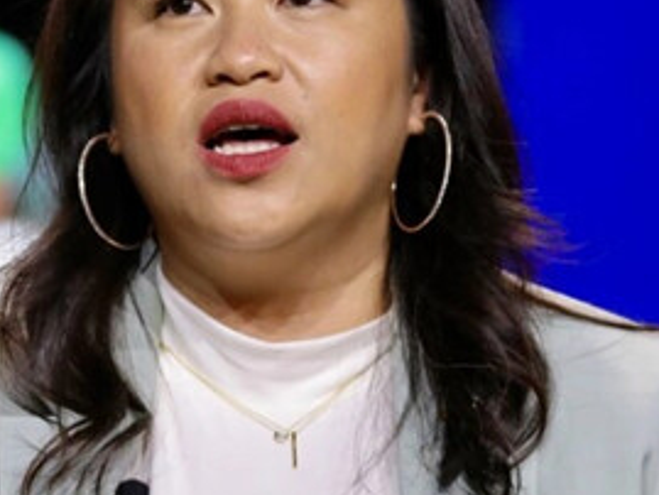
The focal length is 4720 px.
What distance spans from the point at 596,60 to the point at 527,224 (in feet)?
11.6

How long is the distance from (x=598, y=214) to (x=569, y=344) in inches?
142

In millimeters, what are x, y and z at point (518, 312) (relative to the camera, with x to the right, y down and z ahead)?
(157, 54, 3918)

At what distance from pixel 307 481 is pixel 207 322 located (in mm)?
193

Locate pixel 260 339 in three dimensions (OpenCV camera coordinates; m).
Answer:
(-0.06, 0.08, 3.93)

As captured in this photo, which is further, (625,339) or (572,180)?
(572,180)

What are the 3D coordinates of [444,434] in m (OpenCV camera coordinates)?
(0.09, 0.15, 3.77)

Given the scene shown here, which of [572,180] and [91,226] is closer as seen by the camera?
[91,226]

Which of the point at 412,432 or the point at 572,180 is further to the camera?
the point at 572,180

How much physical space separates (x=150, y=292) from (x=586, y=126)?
357 centimetres

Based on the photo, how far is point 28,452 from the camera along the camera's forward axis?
377 centimetres

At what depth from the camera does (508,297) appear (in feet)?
12.9

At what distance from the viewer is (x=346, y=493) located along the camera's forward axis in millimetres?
3788

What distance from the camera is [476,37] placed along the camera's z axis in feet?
13.1

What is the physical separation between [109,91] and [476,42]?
1.10ft

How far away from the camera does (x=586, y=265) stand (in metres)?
7.47

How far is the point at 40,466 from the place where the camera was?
3.72 metres

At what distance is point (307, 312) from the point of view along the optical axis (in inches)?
155

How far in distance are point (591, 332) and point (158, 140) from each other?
0.41m

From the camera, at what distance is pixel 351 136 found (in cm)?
374

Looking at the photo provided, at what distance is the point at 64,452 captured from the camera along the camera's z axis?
375cm
